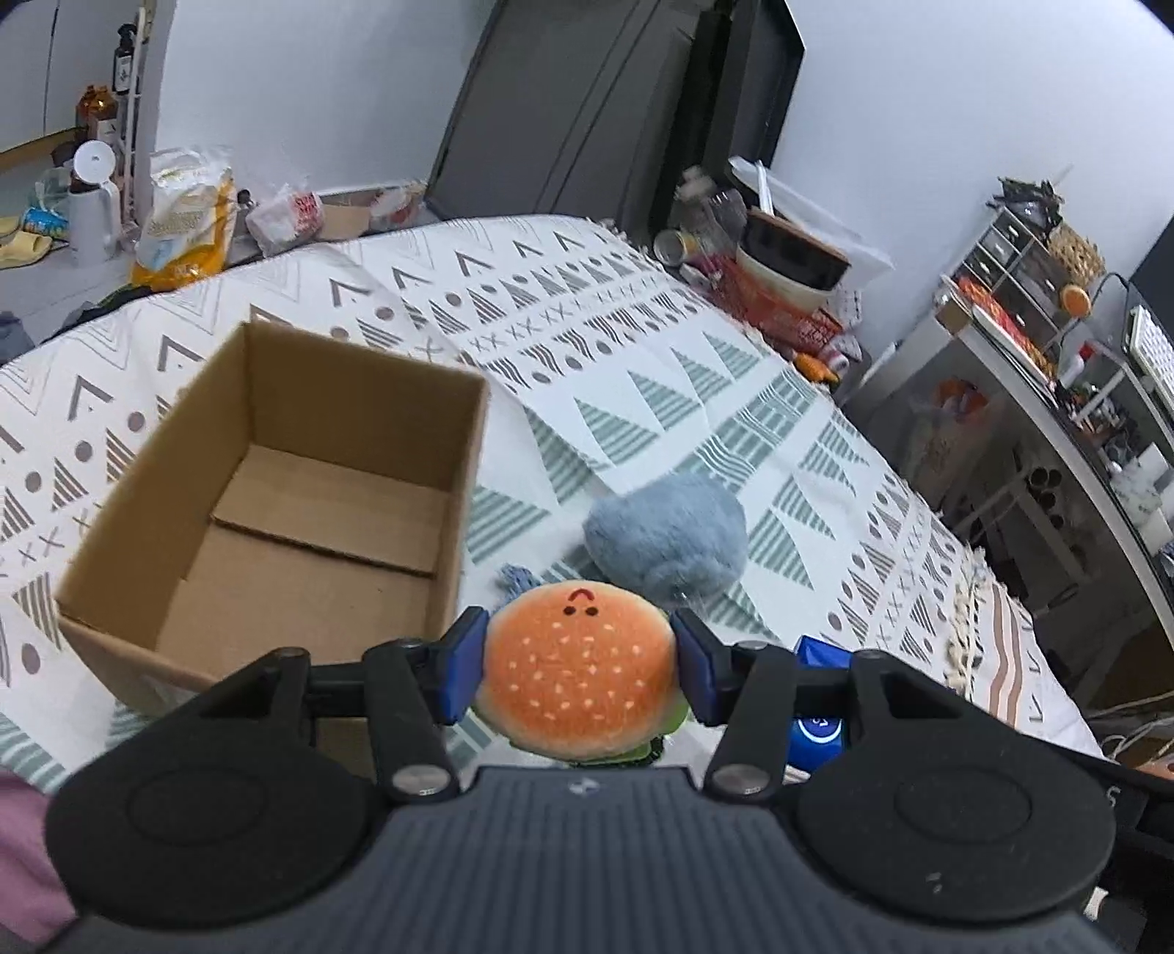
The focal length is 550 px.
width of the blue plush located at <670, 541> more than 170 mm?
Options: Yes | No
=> No
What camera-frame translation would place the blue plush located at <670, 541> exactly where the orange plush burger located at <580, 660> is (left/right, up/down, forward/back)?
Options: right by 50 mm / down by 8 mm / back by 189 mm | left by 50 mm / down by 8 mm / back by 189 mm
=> left by 50 mm / down by 8 mm / back by 189 mm
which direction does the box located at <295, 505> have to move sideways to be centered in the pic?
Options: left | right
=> right
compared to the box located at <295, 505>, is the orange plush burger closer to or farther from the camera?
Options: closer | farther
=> closer
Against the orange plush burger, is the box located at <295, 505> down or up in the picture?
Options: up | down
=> up
